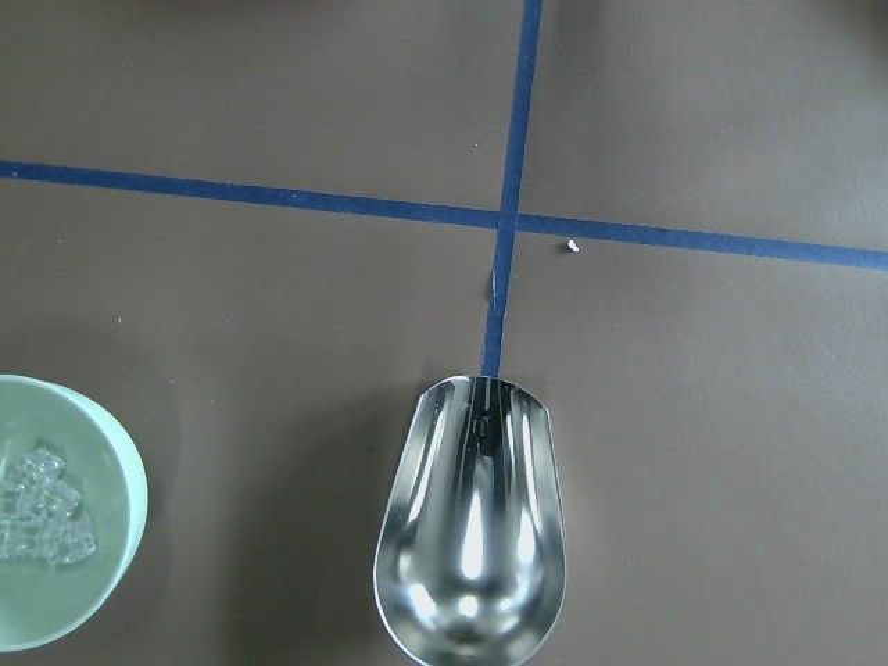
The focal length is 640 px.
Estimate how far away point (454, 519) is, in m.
0.336
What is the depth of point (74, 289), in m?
0.370
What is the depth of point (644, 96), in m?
0.363
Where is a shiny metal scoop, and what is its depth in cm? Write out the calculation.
Location: (469, 568)
Endpoints: (383, 521), (562, 521)
Size in the image = 562 - 383 = 179 px
Real size: about 9.4 cm
Depth = focal length * real size / size in the image = 640 * 9.4 / 179 = 33.6 cm
